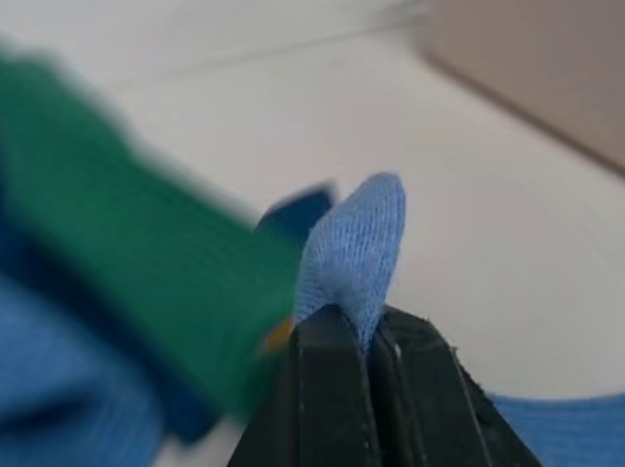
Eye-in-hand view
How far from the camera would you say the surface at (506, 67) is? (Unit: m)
~0.332 m.

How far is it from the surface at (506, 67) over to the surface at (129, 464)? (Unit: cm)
~26.4 cm.

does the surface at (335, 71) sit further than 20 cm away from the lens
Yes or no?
Yes.

